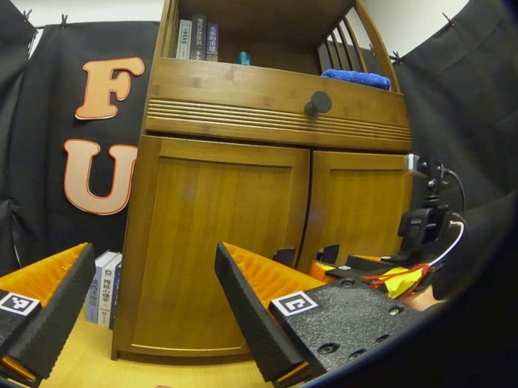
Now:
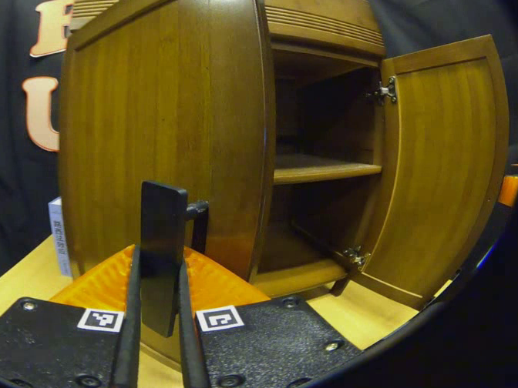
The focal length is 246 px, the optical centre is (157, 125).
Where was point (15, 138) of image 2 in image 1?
[48, 192]
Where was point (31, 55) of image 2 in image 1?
[76, 117]
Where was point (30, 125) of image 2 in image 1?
[67, 185]
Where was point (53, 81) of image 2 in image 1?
[96, 147]
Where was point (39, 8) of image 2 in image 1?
[87, 67]
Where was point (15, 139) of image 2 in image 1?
[48, 193]
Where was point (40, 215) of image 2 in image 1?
hidden
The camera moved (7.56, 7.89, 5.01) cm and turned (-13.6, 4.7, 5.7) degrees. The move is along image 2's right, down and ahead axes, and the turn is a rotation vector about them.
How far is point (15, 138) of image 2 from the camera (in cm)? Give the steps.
Match in image 1: (48, 192)
Lens distortion: too large to triangulate
Estimated depth ≈ 89.3 cm
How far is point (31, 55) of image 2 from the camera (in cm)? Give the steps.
Match in image 1: (76, 117)
Lens distortion: too large to triangulate
Estimated depth ≈ 86.7 cm
